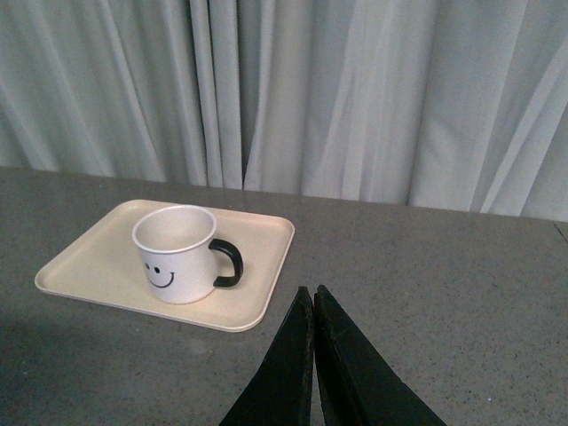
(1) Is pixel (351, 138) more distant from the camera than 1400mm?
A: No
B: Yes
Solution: A
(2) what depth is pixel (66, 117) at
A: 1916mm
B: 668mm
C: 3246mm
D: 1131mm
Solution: B
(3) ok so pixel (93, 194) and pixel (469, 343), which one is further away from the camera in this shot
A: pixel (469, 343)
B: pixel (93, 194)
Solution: B
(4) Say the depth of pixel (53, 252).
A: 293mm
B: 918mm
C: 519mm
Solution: C
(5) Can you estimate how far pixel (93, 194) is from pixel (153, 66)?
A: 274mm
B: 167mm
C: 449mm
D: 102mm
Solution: A
